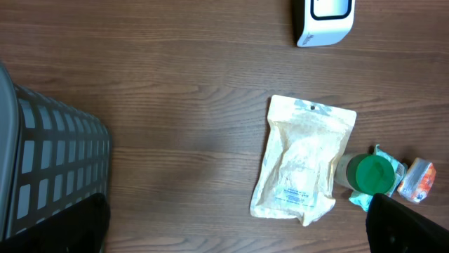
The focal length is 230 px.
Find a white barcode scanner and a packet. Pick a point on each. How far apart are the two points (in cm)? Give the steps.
White barcode scanner: at (323, 17), depth ≈ 38.5 cm
Packet: at (311, 126), depth ≈ 41.9 cm
Difference in the image plane ≈ 18.5 cm
Depth difference = 41.9 - 38.5 = 3.4 cm
Straight-line distance = √(difference in the image plane² + depth difference²) = √(18.5² + 3.4²) = 18.8 cm
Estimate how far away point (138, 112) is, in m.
0.422
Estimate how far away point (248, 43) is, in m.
0.441
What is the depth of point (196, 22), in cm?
43.6
